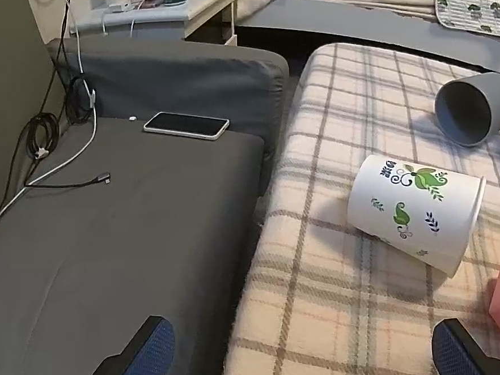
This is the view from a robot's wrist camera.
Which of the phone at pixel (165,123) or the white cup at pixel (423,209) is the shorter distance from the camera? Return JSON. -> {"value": "white cup"}
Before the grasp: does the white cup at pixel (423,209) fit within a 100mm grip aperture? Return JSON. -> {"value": true}
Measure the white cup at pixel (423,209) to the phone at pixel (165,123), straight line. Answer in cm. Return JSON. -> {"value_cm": 59.0}
